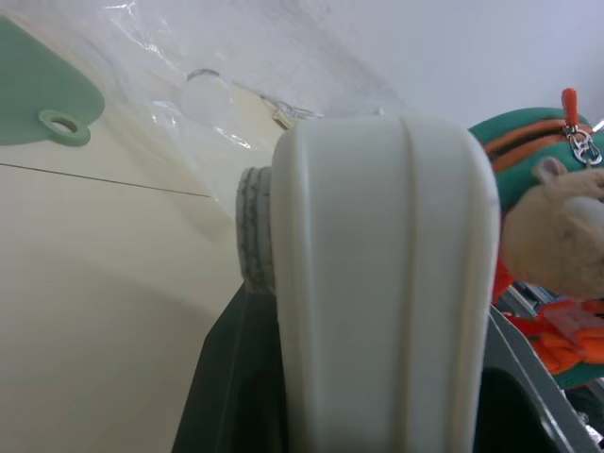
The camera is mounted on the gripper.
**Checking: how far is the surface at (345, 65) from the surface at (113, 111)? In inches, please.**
~22 in

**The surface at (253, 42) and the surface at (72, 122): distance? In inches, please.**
~17 in

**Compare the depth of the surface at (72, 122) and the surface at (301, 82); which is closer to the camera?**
the surface at (72, 122)

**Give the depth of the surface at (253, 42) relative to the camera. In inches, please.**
~23 in

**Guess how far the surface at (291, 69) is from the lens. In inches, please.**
~26 in

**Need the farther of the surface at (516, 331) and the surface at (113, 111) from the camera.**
the surface at (113, 111)

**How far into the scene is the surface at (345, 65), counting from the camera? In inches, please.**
~28 in

